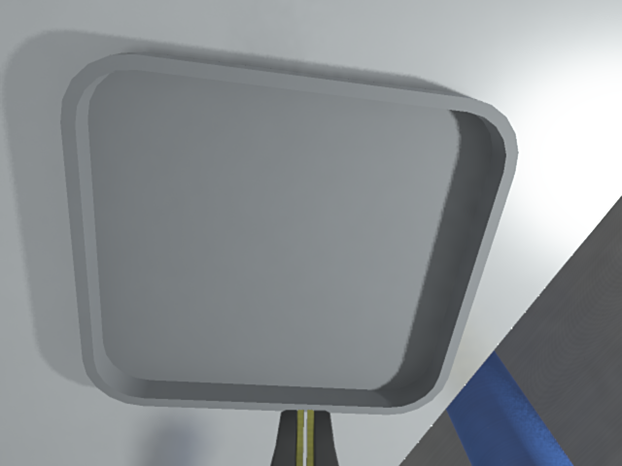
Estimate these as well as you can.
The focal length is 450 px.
In the direction the gripper is pointing, how far off is the tray seen at (275, 233)?
Answer:
16.5 centimetres in the pointing direction.
Which way is point (254, 269) from the gripper, left or right?
Answer:
I'd say left.
Determine how far the end effector tips are from point (540, 273).
Answer:
That's about 25.4 centimetres.
I need to line up with the tray seen at (275, 233). How far sideways?
Answer:
My estimate is 2.1 centimetres left.
What is the projected distance from the fingertips to point (254, 269) along the approach direction?
Answer:
Point (254, 269): 16.3 centimetres.
